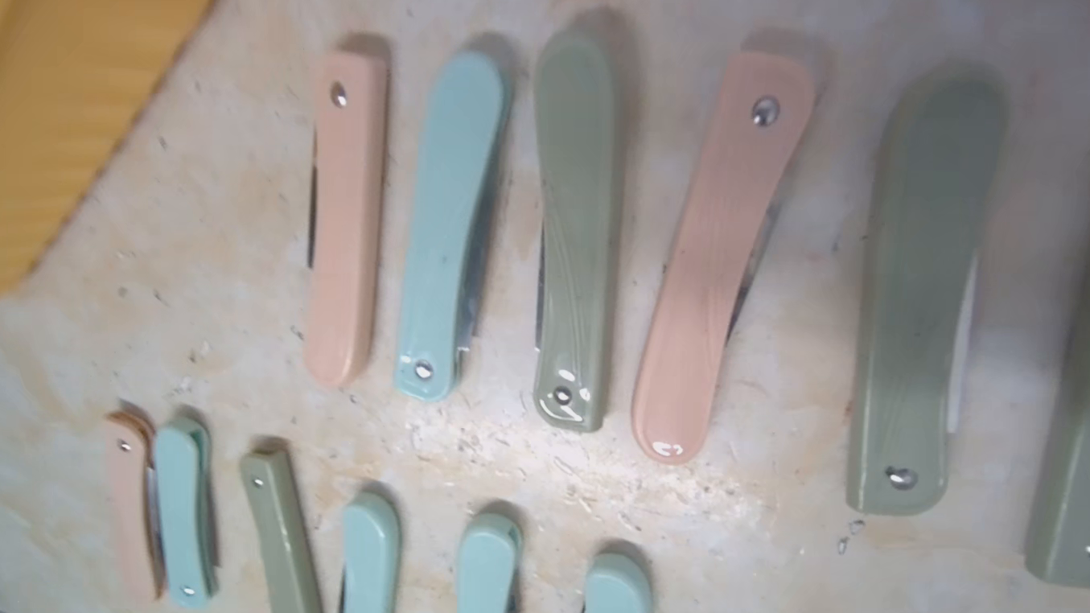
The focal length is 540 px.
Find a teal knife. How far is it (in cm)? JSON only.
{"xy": [469, 100], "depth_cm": 14.5}
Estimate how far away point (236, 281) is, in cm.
20.1
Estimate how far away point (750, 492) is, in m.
0.162
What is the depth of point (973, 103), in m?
0.115
